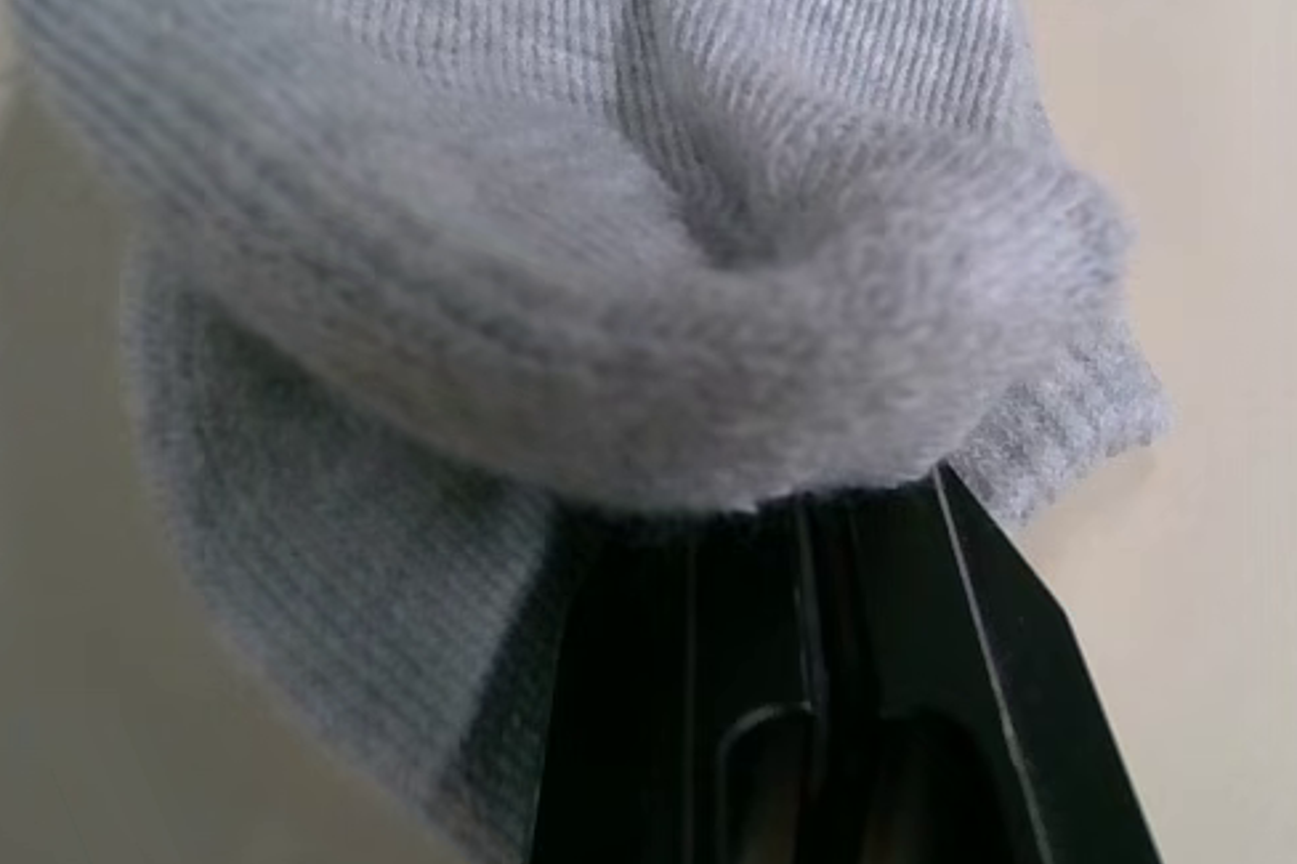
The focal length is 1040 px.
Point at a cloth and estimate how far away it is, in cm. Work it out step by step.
Pixel: (546, 67)
Endpoints: (130, 355), (1035, 89)
Apparent span = √((1035 - 130)² + (355 - 89)²) = 943 px
Physical span ≈ 8.0 cm
Distance from the camera = focal length · physical span / apparent span = 1040 · 8.0 / 943 = 8.8 cm
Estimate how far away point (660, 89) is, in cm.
9.0
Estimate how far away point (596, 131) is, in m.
0.086
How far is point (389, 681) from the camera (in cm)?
7.1
